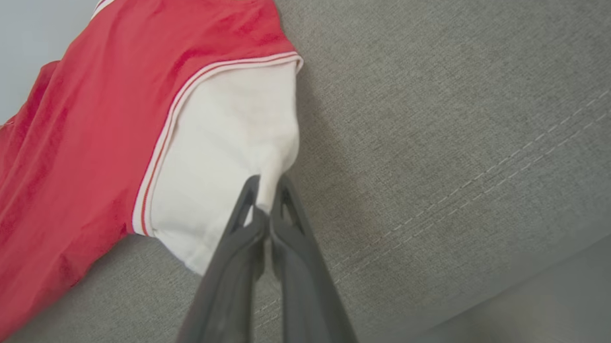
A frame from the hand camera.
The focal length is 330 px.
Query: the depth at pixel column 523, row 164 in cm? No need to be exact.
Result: 15 centimetres.
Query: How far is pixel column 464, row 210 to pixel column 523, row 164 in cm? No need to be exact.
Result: 3 centimetres.
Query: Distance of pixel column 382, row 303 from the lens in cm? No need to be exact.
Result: 16 centimetres.
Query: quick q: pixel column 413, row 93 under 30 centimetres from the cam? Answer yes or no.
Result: Yes.
